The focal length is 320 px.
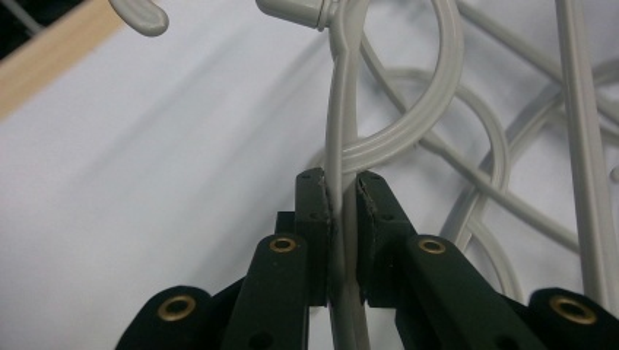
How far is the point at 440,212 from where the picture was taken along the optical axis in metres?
0.214

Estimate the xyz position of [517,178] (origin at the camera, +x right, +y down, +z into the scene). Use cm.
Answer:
(14.6, 0.2, 22.1)

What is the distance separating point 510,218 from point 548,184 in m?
0.039

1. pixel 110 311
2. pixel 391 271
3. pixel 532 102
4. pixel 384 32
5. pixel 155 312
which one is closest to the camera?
pixel 155 312

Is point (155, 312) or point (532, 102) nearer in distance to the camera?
point (155, 312)

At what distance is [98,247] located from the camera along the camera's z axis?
22.1 centimetres

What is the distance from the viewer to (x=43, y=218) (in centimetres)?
23.4

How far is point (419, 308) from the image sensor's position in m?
0.061

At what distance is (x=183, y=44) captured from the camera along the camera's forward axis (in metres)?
0.298

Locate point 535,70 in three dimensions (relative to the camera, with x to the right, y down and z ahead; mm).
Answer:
(185, -86, 258)

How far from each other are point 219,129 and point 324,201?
0.617 feet

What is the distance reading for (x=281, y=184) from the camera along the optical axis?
9.09 inches

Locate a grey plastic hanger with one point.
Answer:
(340,131)

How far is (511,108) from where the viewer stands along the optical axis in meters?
0.244

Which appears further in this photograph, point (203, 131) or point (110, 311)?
point (203, 131)

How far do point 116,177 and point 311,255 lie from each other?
8.79 inches

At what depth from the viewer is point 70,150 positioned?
0.257 m

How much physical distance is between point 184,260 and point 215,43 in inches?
7.85
